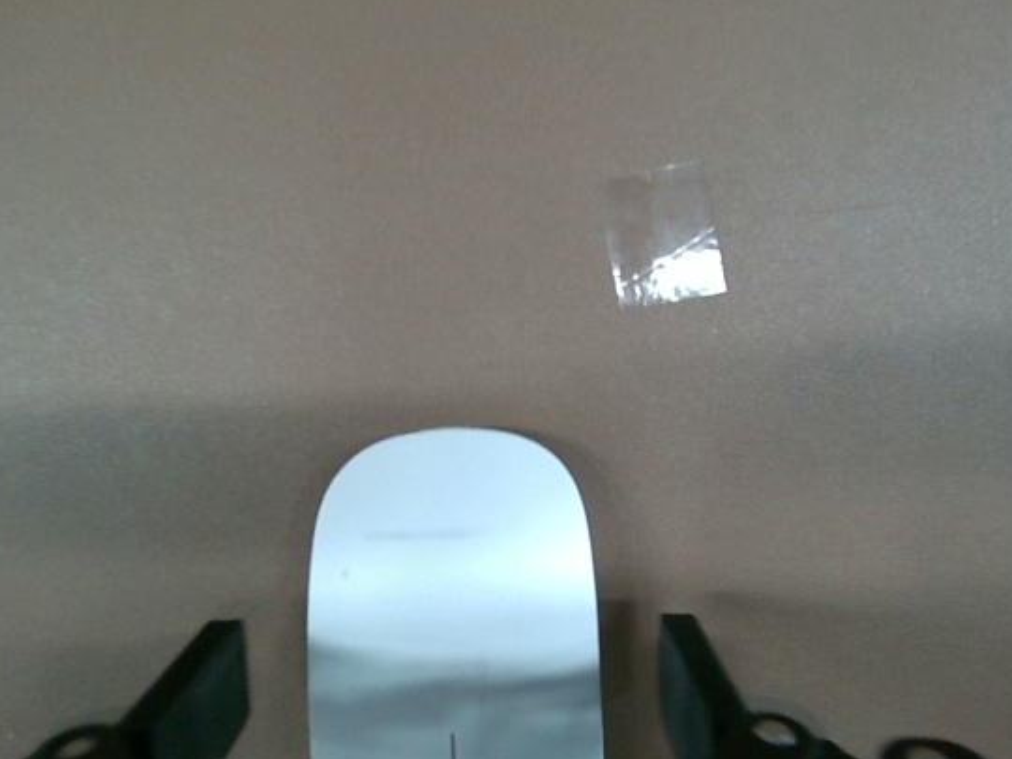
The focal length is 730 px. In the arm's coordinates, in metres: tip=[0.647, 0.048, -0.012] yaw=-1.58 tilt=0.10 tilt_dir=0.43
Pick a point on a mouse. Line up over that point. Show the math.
Mouse: pixel (454, 623)
Where the gripper would land: (455, 633)
Gap right in the picture ≈ 0.002 m
Gap up in the picture ≈ 0.008 m
Picture right, in the arm's axes = (cos(yaw), sin(yaw)) = (cos(-1.58), sin(-1.58)) = (-0.009, -1.000)
Picture up, in the arm's axes = (-sin(yaw), cos(yaw)) = (1.000, -0.009)
Move = gap right * picture right + gap up * picture up = 0.002 * (-0.009, -1.000) + 0.008 * (1.000, -0.009) = (0.008, -0.002) m
New position = tip + move = (0.647, 0.048) + (0.008, -0.002) = (0.655, 0.046) m
Distance to move = sqrt(0.008^2 + (-0.002)^2) = 0.008 m
Lined up before the move (within 0.02 m)? 0.008 < 0.02, so yes
